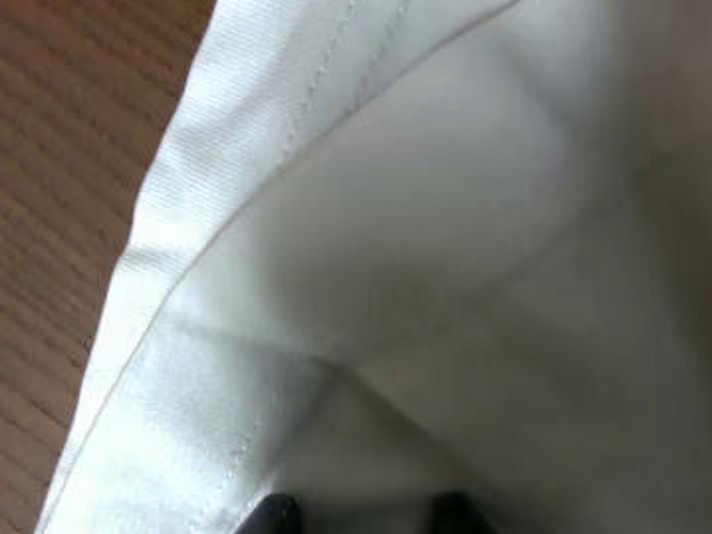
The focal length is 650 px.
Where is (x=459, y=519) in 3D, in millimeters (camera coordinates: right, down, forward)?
(13, 33, 82)

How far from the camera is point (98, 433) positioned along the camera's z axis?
104mm

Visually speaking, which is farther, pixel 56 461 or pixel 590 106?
pixel 56 461

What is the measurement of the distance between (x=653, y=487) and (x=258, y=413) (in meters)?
0.059

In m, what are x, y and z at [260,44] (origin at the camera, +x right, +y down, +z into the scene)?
(-0.013, -0.031, 0.090)

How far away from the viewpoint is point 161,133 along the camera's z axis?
95 mm

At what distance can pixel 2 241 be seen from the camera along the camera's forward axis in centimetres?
10.1

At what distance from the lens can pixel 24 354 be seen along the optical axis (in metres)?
0.104

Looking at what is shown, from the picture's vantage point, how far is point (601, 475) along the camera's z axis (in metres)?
0.092

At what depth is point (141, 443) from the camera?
0.102 m

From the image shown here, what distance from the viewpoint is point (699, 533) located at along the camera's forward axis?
0.091 meters

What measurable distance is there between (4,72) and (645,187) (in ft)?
0.306

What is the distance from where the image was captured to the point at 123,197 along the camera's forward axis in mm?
97

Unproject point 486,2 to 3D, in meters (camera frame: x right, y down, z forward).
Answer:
(0.017, -0.034, 0.085)

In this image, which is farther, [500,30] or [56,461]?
[56,461]

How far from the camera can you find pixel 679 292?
0.087 meters

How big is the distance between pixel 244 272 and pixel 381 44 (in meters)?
0.037

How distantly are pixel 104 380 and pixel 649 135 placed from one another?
88mm

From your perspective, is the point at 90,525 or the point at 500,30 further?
the point at 90,525

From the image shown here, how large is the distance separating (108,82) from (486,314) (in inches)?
2.52
